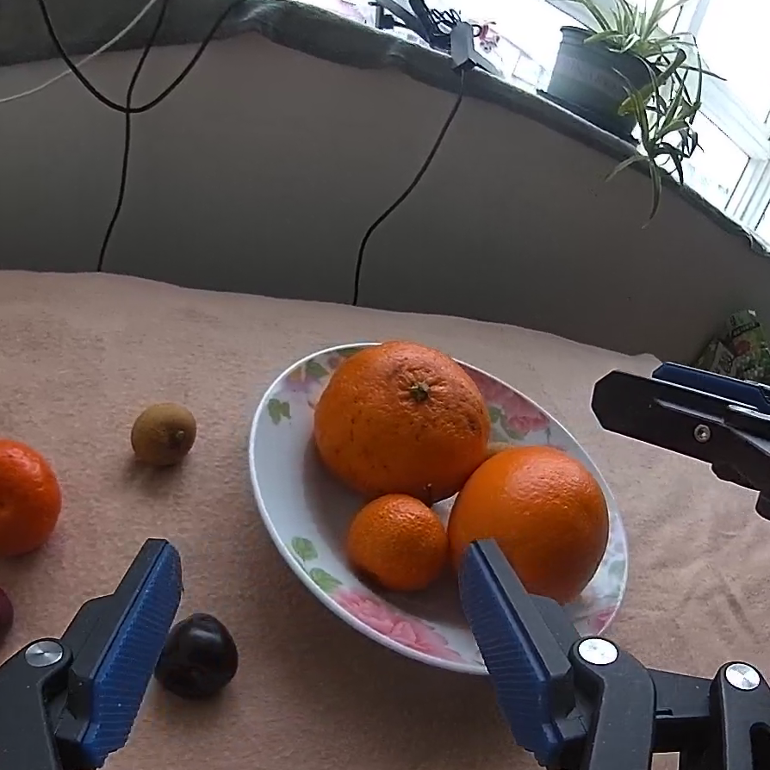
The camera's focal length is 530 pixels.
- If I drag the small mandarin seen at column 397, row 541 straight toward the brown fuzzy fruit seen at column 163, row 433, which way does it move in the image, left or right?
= left
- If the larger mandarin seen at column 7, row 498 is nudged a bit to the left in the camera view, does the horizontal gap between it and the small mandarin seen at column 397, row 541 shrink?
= no
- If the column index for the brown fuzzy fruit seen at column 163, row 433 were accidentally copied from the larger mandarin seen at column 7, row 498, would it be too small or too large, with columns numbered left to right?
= too small
